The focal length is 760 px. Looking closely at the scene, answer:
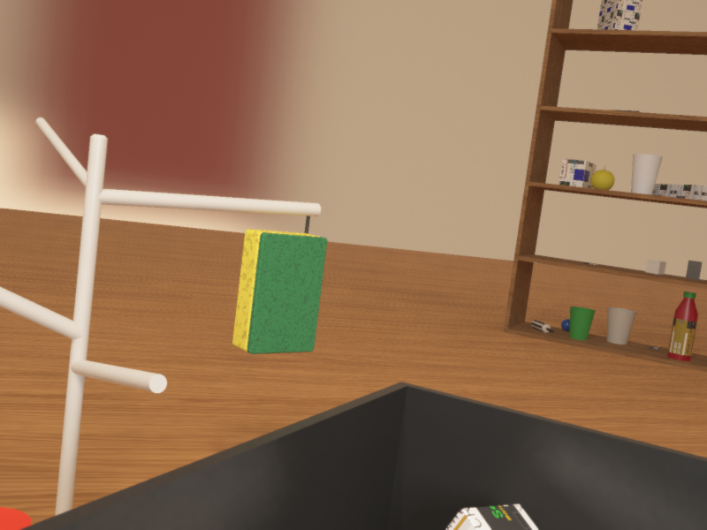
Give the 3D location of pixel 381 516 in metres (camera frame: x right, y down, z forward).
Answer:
(0.017, 0.150, 0.455)

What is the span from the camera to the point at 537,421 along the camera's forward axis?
42.2cm

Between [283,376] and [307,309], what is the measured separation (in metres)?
0.734

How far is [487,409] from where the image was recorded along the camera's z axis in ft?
1.429

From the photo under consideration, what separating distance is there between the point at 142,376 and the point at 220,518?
14.9 centimetres

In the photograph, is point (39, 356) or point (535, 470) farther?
point (39, 356)

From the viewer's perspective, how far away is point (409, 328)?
1.989 m

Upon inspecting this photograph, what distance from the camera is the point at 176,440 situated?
944 millimetres

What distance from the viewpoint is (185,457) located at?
2.926 ft

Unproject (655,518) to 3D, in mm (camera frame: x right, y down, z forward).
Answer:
(157, 131, 395)

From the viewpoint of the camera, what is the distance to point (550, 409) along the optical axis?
133.1 cm

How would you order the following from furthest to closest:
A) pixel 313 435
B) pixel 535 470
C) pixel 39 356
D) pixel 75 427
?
1. pixel 39 356
2. pixel 75 427
3. pixel 535 470
4. pixel 313 435

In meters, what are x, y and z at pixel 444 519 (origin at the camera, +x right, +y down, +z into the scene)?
(0.054, 0.151, 0.450)

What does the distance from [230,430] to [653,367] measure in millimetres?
1242

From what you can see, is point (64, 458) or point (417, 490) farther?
point (64, 458)

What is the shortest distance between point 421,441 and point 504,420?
5.3cm

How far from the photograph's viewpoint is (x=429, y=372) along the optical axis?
1.502 m

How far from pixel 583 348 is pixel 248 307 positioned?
160.1 centimetres

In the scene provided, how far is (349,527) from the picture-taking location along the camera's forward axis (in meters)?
0.417

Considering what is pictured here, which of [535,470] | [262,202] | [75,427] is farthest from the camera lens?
[262,202]

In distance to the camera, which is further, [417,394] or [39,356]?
[39,356]

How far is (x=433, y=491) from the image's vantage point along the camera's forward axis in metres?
0.452

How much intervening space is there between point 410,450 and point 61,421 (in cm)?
64.6
